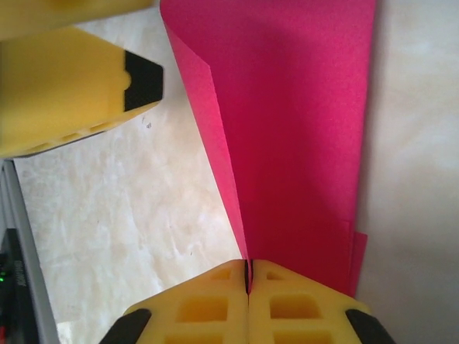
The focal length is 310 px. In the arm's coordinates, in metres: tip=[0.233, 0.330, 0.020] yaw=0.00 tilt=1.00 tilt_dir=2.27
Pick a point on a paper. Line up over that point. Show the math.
Paper: pixel (271, 47)
Going straight down, the gripper lands at: (272, 273)
Error right in the picture ≈ 0.010 m
Error up in the picture ≈ 0.076 m
Picture right, in the arm's axes = (cos(yaw), sin(yaw)) = (cos(0.00), sin(0.00)) = (1.000, 0.000)
Picture up, in the arm's axes = (-sin(yaw), cos(yaw)) = (0.000, 1.000)
Move = error right × picture right + error up × picture up = 0.010 × (1.000, 0.000) + 0.076 × (0.000, 1.000) = (0.010, 0.076) m
Goal = tip + move = (0.233, 0.330) + (0.010, 0.076) = (0.243, 0.406) m
Distance to move = √(0.010² + 0.076²) = 0.077 m
Lined up to begin with (within 0.02 m)? 0.077 ≥ 0.02, so no
